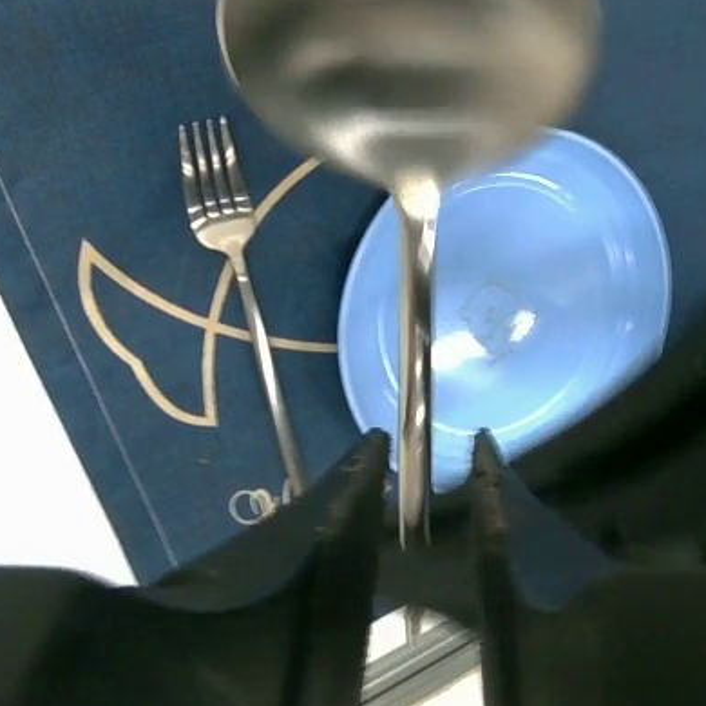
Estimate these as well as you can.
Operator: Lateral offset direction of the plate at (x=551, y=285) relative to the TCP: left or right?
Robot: Right
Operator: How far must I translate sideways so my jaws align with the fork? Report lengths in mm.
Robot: Left: 97 millimetres
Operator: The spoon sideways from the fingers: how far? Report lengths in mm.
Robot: Left: 5 millimetres
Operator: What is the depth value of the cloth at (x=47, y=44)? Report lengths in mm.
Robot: 265 millimetres
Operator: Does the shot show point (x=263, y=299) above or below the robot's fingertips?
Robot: Above
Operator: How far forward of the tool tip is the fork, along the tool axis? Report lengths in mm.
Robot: 164 millimetres
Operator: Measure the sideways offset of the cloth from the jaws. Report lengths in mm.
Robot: Left: 148 millimetres
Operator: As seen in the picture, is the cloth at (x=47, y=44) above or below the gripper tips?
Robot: Above
